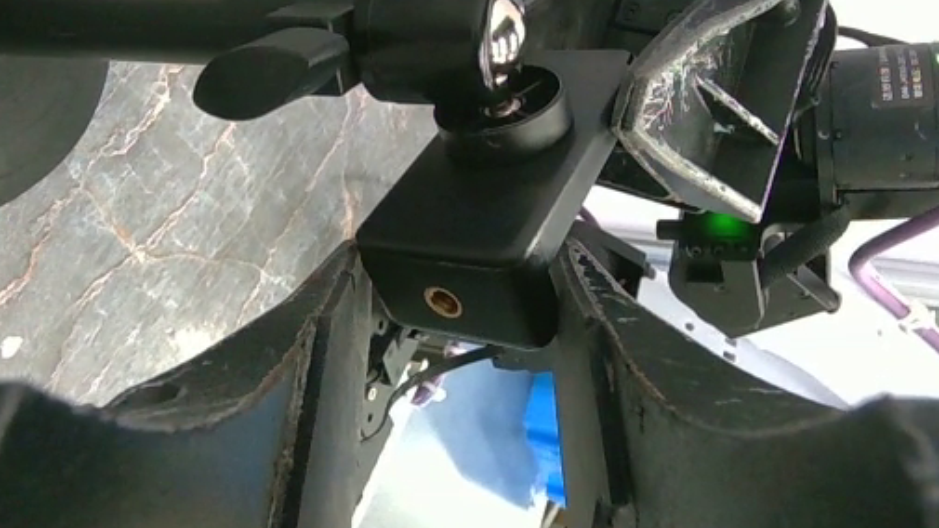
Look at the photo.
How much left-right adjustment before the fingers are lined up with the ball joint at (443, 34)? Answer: left: 3 millimeters
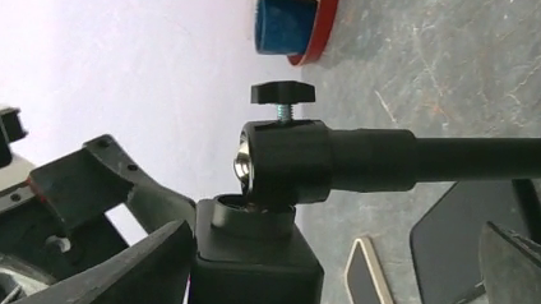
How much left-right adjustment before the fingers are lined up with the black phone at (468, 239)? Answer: right: 86 millimeters
